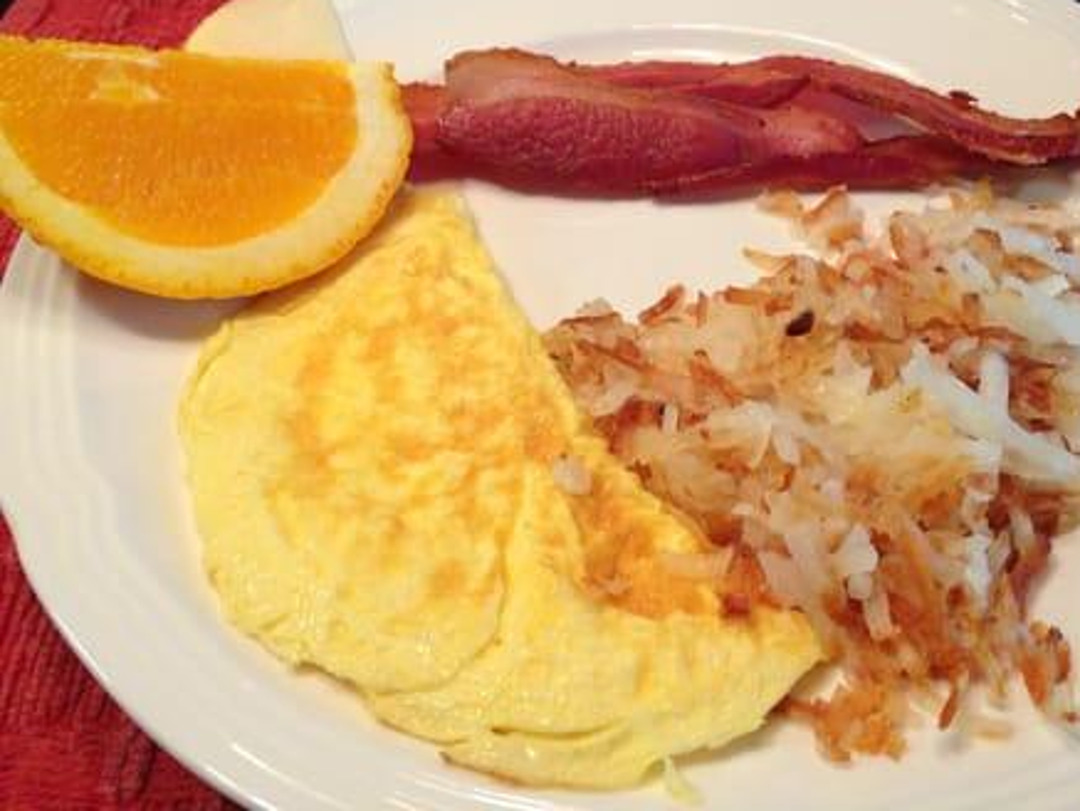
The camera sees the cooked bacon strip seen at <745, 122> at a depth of 18.3 inches.
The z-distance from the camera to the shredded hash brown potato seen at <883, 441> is 15.7 inches.
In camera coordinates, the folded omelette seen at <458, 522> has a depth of 15.4 inches.
